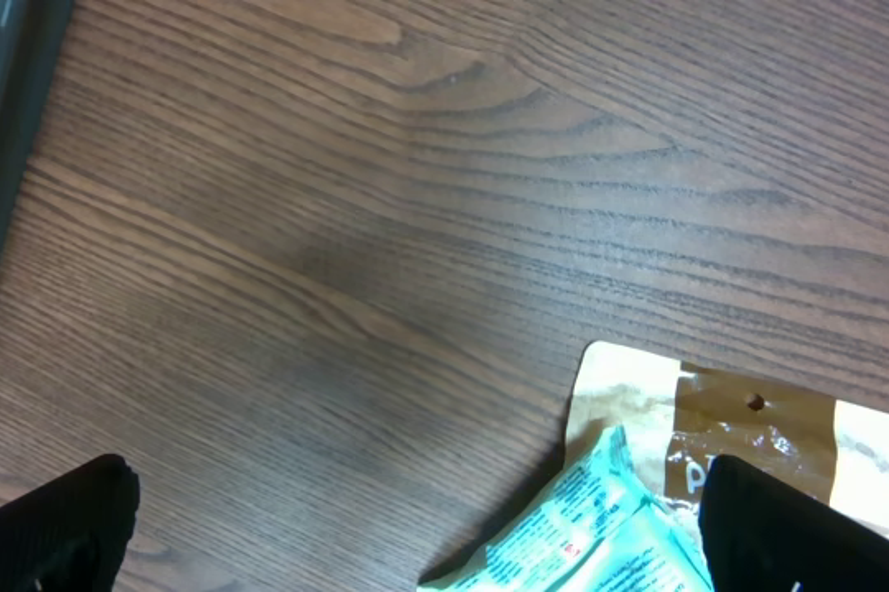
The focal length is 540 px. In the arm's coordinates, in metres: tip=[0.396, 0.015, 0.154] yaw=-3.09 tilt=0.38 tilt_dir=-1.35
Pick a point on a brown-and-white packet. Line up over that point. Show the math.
Brown-and-white packet: at (845, 451)
Going straight down, the gripper lands at: (431, 340)
Error right in the picture ≈ 0.186 m
Error up in the picture ≈ -0.046 m
Picture right, in the arm's axes = (cos(yaw), sin(yaw)) = (cos(-3.09), sin(-3.09)) = (-0.999, -0.052)
Picture up, in the arm's axes = (-sin(yaw), cos(yaw)) = (0.052, -0.999)
Move = error right × picture right + error up × picture up = 0.186 × (-0.999, -0.052) + (-0.046) × (0.052, -0.999) = (-0.188, 0.036) m
New position = tip + move = (0.396, 0.015) + (-0.188, 0.036) = (0.208, 0.051) m
Distance to move = √((-0.188)² + 0.036²) = 0.191 m
Lined up before moving (within 0.02 m)? 0.191 ≥ 0.02, so no
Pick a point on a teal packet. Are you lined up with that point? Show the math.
Teal packet: at (593, 540)
Going straight down, the gripper lands at: (431, 340)
Error right in the picture ≈ 0.070 m
Error up in the picture ≈ -0.078 m
Picture right, in the arm's axes = (cos(yaw), sin(yaw)) = (cos(-3.09), sin(-3.09)) = (-0.999, -0.052)
Picture up, in the arm's axes = (-sin(yaw), cos(yaw)) = (0.052, -0.999)
Move = error right × picture right + error up × picture up = 0.070 × (-0.999, -0.052) + (-0.078) × (0.052, -0.999) = (-0.074, 0.074) m
New position = tip + move = (0.396, 0.015) + (-0.074, 0.074) = (0.322, 0.089) m
Distance to move = √((-0.074)² + 0.074²) = 0.105 m
Lined up (within 0.02 m)? 0.105 ≥ 0.02, so no
